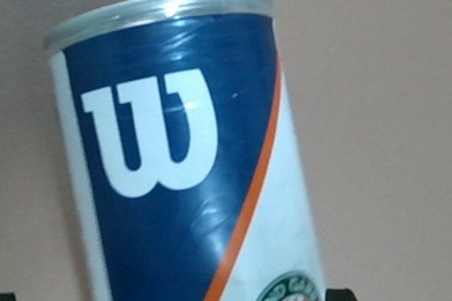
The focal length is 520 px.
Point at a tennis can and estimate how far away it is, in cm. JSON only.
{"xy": [208, 284], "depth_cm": 13.3}
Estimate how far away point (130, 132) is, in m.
0.136
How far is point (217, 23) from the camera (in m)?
0.140
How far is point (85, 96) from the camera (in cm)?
14.1
